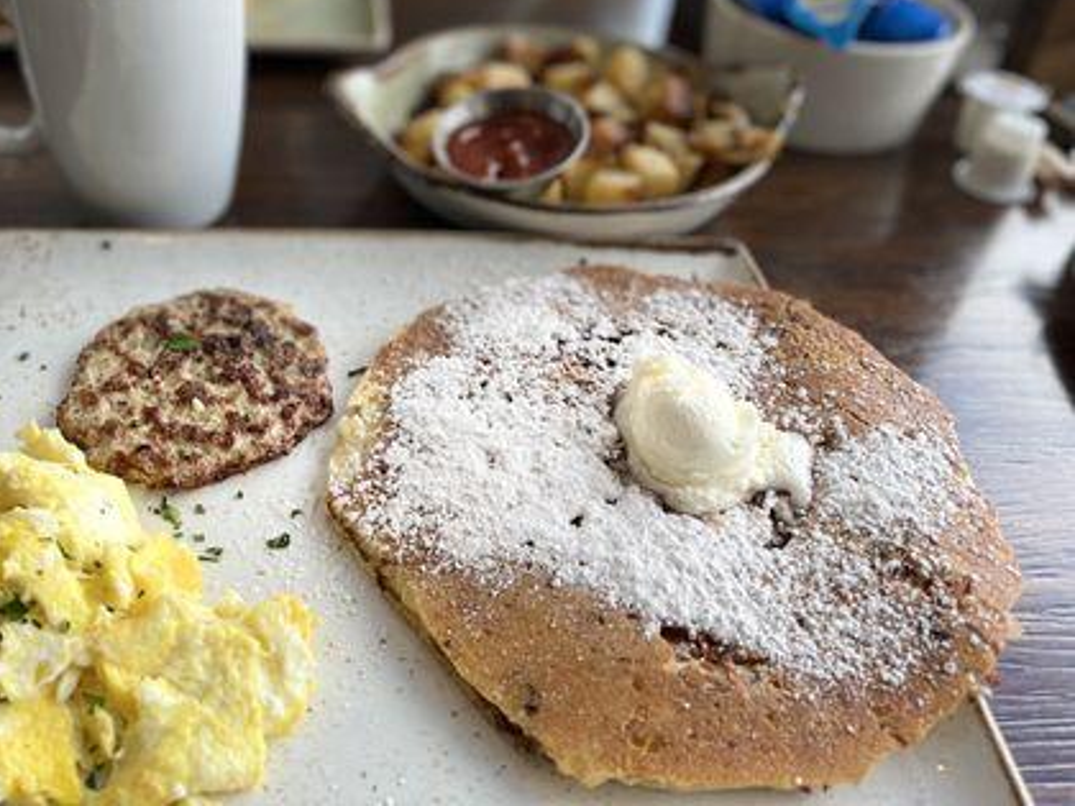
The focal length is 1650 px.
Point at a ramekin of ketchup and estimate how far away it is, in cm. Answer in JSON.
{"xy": [510, 139], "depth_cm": 59.9}
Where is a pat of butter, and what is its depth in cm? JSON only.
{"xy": [705, 441], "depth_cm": 46.1}
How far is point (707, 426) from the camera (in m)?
0.461
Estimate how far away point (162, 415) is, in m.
0.489
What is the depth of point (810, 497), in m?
0.468
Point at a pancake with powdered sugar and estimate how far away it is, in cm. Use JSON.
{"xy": [656, 579], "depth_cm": 44.8}
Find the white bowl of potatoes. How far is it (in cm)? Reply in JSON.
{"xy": [625, 103], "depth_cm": 63.2}
